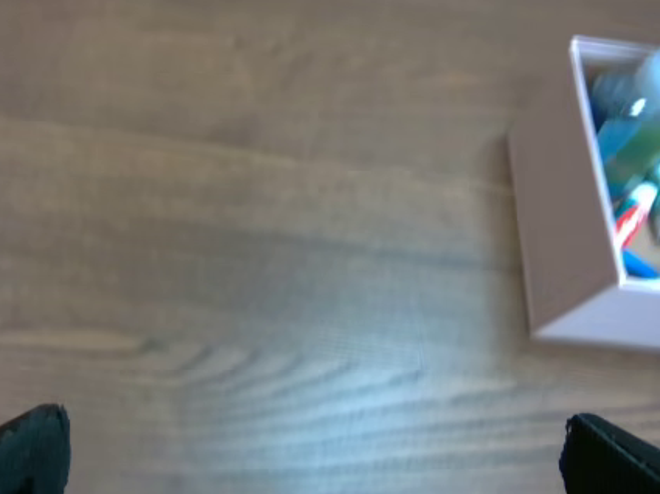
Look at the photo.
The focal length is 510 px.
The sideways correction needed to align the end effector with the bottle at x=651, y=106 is 21 cm right.
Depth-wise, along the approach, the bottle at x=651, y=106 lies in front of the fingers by 26 cm.
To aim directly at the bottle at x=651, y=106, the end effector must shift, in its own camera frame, up.
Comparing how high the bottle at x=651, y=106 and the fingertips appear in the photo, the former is higher.
